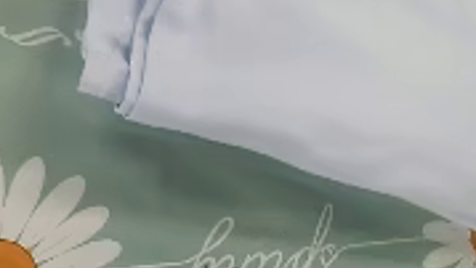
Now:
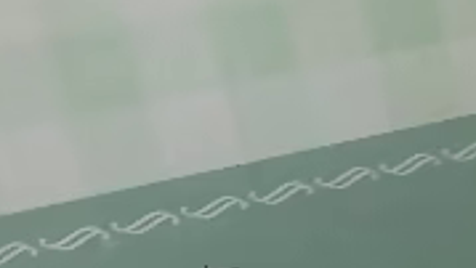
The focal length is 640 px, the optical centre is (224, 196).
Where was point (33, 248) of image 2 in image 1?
out of view
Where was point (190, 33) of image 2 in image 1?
out of view
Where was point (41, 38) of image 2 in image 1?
out of view
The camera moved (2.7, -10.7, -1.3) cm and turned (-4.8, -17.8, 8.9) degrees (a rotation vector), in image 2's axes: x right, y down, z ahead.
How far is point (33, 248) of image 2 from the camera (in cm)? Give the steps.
Match in image 1: out of view, so can't triangulate
Depth by eye ≈ 30.9 cm
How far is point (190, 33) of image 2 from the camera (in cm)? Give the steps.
Match in image 1: out of view, so can't triangulate
Depth by eye ≈ 31.1 cm
